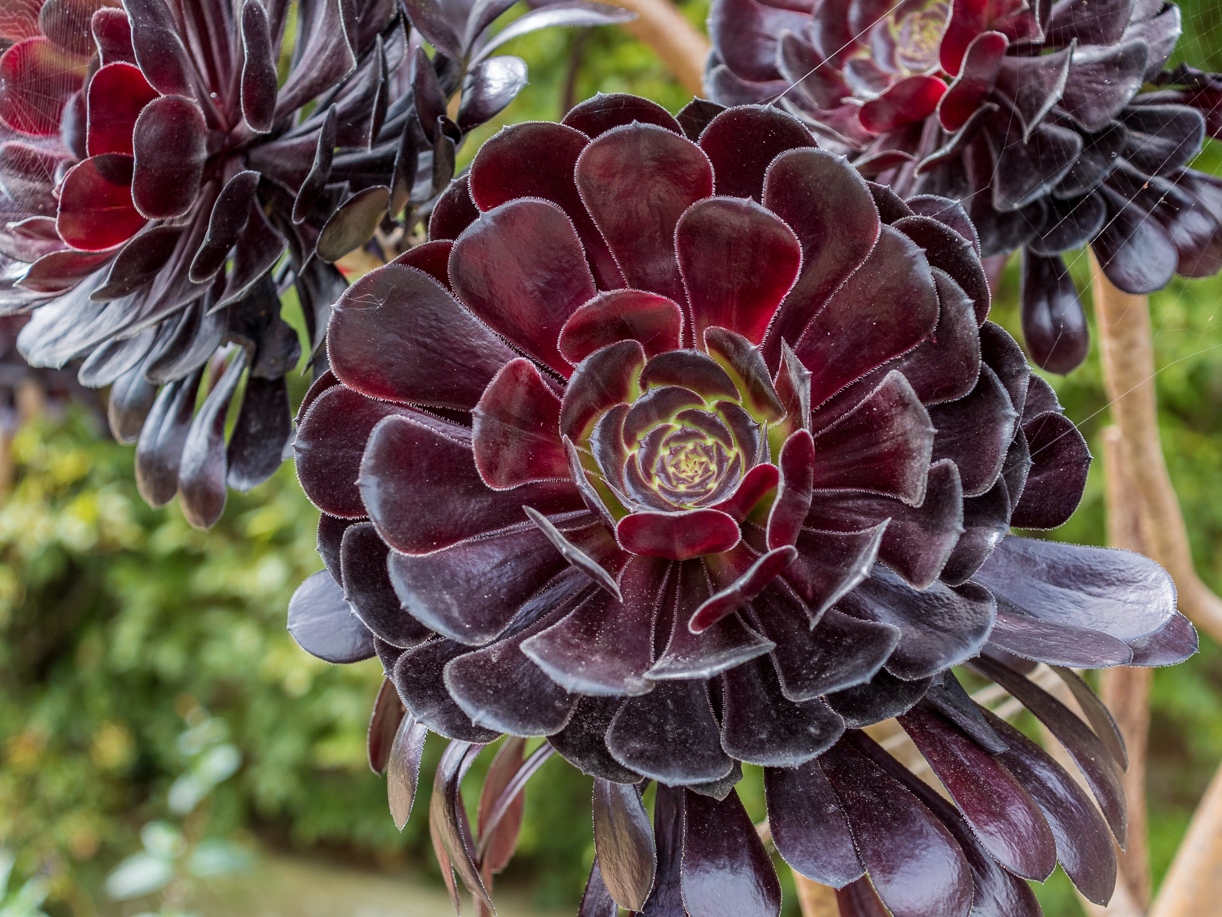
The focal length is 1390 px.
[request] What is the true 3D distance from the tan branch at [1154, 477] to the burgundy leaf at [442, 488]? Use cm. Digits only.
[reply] 30.7
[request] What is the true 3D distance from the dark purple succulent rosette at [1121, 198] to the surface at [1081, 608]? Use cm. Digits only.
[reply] 12.5
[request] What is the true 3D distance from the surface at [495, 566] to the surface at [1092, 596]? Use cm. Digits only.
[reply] 14.4
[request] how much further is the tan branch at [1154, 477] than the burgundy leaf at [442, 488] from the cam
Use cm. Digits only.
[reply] 19.9
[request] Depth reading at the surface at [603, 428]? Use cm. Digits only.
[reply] 33.8
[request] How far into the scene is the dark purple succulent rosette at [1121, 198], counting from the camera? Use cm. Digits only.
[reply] 39.0
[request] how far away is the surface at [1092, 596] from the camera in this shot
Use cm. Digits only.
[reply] 33.7
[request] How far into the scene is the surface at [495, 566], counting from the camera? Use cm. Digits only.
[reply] 32.6
